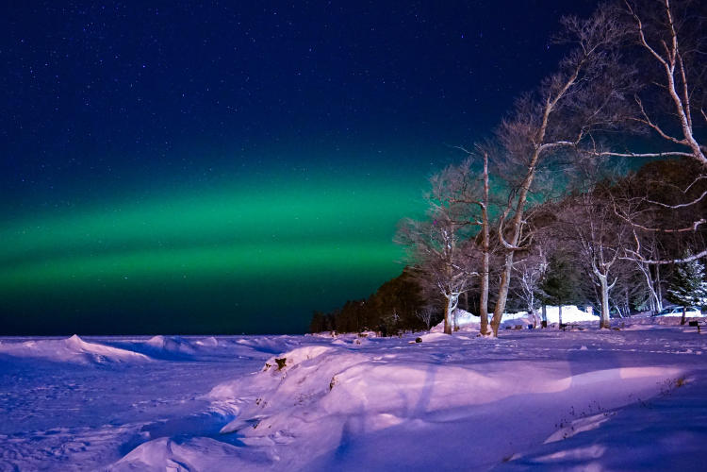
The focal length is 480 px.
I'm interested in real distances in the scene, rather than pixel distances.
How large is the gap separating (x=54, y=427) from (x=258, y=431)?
544 centimetres

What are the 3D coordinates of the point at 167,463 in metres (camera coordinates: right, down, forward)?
(-3.03, 3.71, 7.89)

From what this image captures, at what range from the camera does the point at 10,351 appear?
90.8 ft

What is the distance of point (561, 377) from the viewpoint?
8422 mm

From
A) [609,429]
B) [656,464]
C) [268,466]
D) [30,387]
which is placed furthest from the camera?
[30,387]

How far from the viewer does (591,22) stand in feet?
45.3

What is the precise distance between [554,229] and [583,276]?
42.2m

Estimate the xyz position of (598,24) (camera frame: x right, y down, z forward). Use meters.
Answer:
(6.81, -5.89, 13.48)

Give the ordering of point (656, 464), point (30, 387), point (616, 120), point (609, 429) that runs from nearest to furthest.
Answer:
1. point (656, 464)
2. point (609, 429)
3. point (616, 120)
4. point (30, 387)

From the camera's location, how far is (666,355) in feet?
34.6

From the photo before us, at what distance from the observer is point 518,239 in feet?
72.6

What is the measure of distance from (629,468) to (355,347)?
15.5 metres

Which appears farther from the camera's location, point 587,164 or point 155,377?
point 155,377

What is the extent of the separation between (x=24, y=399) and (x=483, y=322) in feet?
58.2

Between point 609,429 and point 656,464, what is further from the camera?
point 609,429

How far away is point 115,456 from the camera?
925 centimetres

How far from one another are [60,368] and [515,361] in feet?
77.5

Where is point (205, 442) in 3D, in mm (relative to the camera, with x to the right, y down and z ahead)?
(-2725, 3780, 8891)

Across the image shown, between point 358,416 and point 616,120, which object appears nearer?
point 358,416

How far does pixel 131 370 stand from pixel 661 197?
143 feet

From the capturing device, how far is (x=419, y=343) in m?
20.5

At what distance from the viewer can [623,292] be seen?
2355 inches

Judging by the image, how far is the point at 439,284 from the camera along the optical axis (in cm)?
3666
